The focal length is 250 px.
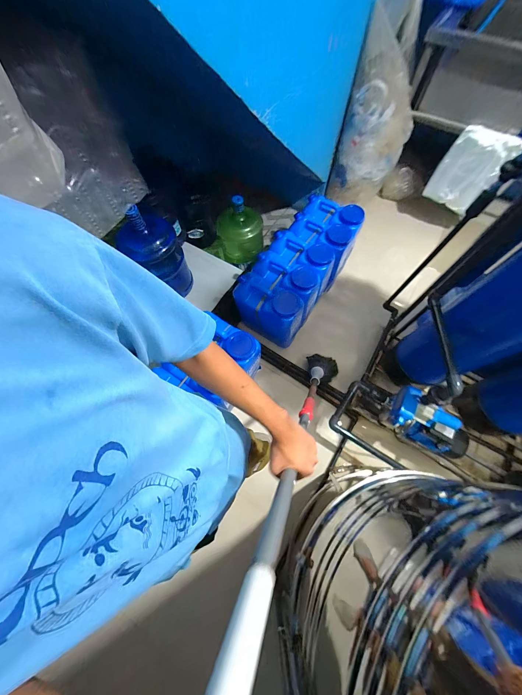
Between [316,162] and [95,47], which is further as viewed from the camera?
[316,162]

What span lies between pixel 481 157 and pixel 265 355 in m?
1.528

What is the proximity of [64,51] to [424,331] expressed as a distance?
1418mm

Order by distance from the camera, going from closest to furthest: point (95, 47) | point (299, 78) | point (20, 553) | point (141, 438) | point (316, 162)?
1. point (20, 553)
2. point (141, 438)
3. point (95, 47)
4. point (299, 78)
5. point (316, 162)

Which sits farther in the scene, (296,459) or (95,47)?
(95,47)

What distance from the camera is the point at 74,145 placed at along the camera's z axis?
0.727 metres

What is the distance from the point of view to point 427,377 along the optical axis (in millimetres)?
1157

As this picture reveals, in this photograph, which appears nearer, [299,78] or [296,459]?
[296,459]

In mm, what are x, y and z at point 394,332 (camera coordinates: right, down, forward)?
(700, -80, 1341)

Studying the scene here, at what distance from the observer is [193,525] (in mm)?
329

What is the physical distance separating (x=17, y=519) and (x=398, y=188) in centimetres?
225.7

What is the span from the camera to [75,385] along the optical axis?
0.516 ft

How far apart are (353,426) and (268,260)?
934 mm

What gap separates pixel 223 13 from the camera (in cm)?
61.2

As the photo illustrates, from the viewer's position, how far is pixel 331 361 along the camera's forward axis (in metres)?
1.371

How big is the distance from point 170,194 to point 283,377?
3.703 ft

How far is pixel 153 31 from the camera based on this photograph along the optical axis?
569 millimetres

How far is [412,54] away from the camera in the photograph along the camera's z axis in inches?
49.08

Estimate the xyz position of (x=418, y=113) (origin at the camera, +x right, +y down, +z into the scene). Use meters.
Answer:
(0.821, -1.222, 1.327)

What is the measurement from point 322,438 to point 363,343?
1.942 feet

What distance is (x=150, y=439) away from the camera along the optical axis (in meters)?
0.227

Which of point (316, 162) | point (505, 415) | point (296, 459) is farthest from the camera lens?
point (316, 162)

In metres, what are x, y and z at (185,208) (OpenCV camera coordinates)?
(-0.422, -0.776, 1.423)
